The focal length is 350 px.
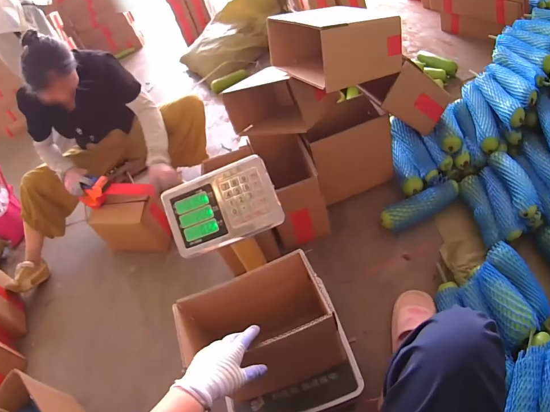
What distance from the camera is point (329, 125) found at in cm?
93.4

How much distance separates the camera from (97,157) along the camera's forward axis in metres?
1.137

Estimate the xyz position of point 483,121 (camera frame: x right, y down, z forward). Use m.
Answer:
(0.618, -0.210, 0.867)

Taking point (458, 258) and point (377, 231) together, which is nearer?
point (458, 258)

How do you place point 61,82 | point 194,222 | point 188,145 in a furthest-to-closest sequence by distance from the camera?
point 188,145 → point 61,82 → point 194,222

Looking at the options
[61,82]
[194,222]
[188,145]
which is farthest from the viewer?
[188,145]

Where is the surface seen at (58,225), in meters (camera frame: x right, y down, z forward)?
(-0.817, 0.100, 1.160)

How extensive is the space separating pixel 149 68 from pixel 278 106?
1598 mm

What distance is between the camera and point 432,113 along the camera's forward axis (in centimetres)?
91.8

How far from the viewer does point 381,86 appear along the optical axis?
0.938 metres

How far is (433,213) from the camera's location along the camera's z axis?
897 millimetres

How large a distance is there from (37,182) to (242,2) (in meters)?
1.422

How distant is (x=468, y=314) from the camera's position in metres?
0.357

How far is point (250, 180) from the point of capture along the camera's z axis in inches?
28.27

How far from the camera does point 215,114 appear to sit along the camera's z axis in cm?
159.7

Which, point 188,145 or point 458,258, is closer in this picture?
point 458,258

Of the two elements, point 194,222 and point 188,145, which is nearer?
point 194,222

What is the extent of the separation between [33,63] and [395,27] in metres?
0.933

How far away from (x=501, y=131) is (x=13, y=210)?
184.7cm

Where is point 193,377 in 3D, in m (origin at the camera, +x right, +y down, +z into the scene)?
(-0.095, 0.228, 0.411)

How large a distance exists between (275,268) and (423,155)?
2.052 ft

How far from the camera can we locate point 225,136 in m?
1.463

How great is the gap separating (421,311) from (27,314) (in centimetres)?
127.2
